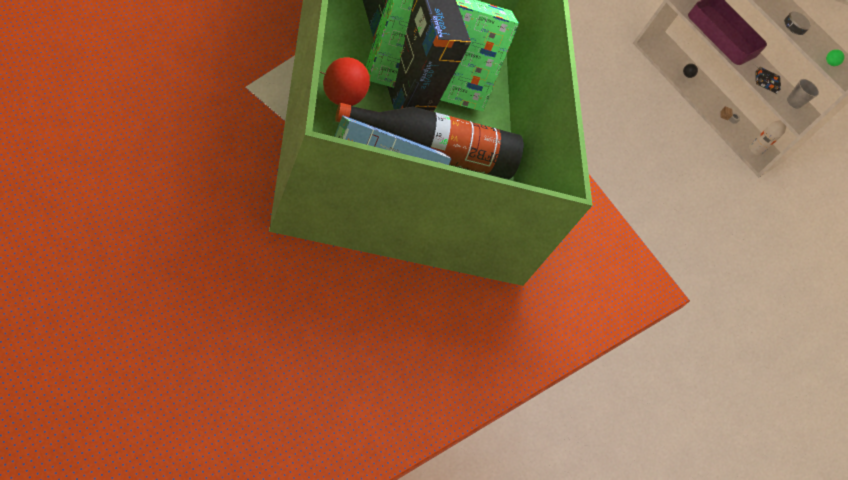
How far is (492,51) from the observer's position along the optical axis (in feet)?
4.73

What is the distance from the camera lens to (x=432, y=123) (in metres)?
1.37

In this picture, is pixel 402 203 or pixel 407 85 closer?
pixel 402 203

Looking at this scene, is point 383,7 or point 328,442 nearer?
point 328,442

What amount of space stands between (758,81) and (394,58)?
216.8cm

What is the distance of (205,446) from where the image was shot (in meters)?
1.05

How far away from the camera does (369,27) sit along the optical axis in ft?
5.09

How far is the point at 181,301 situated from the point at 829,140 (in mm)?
3184

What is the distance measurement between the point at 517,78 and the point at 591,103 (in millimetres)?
1696

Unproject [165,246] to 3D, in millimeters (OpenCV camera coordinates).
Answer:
(-350, 9, 1178)

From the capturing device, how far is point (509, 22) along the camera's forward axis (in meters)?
1.42

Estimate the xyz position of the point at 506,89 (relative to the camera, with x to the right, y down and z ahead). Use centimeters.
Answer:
(15.1, -27.5, 158.9)

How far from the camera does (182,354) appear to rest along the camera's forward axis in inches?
43.41

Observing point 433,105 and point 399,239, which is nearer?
point 399,239

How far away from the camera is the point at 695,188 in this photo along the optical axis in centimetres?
312.0

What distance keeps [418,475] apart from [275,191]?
111.0 centimetres

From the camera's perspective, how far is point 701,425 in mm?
2544
